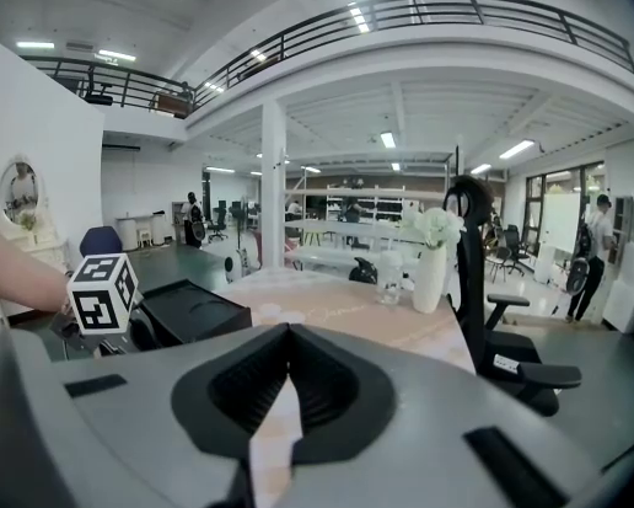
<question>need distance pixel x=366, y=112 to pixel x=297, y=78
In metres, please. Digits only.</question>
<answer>1.53</answer>
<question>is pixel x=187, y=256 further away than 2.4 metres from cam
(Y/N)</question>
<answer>Y</answer>
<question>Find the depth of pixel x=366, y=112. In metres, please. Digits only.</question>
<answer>2.64</answer>
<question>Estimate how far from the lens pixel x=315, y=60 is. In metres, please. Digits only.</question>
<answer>1.41</answer>
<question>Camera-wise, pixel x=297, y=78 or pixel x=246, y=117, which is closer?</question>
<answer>pixel x=297, y=78</answer>
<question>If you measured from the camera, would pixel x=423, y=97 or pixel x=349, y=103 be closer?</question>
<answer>pixel x=423, y=97</answer>
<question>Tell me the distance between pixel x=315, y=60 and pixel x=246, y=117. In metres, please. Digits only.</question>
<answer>1.39</answer>
